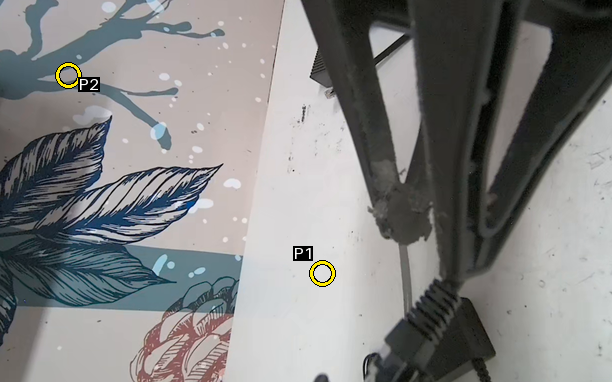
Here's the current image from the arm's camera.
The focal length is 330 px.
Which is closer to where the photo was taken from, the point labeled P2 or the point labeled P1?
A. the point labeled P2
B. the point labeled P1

B.

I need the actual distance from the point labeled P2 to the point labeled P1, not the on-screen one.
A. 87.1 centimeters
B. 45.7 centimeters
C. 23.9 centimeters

B.

